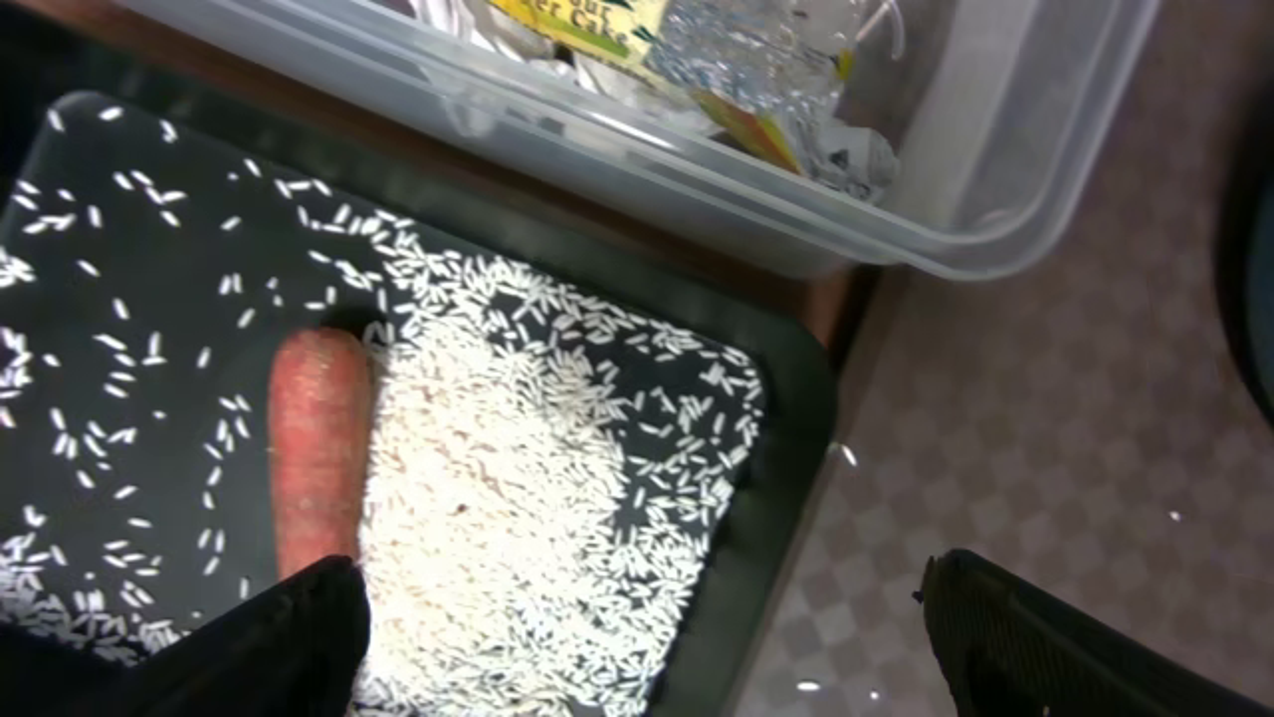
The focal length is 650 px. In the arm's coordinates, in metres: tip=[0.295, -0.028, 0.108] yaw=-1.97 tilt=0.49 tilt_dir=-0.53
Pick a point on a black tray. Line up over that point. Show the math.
Black tray: pixel (54, 62)
Where the gripper would land: (612, 474)
Error right in the picture ~ -0.176 m
Error up in the picture ~ 0.127 m
Picture right, in the arm's axes = (cos(yaw), sin(yaw)) = (cos(-1.97), sin(-1.97)) = (-0.389, -0.921)
Picture up, in the arm's axes = (-sin(yaw), cos(yaw)) = (0.921, -0.389)
Move = error right * picture right + error up * picture up = -0.176 * (-0.389, -0.921) + 0.127 * (0.921, -0.389) = (0.185, 0.113) m
New position = tip + move = (0.295, -0.028) + (0.185, 0.113) = (0.480, 0.085) m
Length of the move = sqrt(0.185**2 + 0.113**2) = 0.217 m
Lined up already (within 0.02 m)? 0.217 >= 0.02, so no
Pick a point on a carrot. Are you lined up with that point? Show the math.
Carrot: pixel (321, 377)
Where the gripper would land: (612, 474)
Error right in the picture ~ -0.082 m
Error up in the picture ~ 0.030 m
Picture right, in the arm's axes = (cos(yaw), sin(yaw)) = (cos(-1.97), sin(-1.97)) = (-0.389, -0.921)
Picture up, in the arm's axes = (-sin(yaw), cos(yaw)) = (0.921, -0.389)
Move = error right * picture right + error up * picture up = -0.082 * (-0.389, -0.921) + 0.030 * (0.921, -0.389) = (0.060, 0.064) m
New position = tip + move = (0.295, -0.028) + (0.060, 0.064) = (0.355, 0.036) m
Length of the move = sqrt(0.060**2 + 0.064**2) = 0.088 m
Lined up (within 0.02 m)? 0.088 >= 0.02, so no
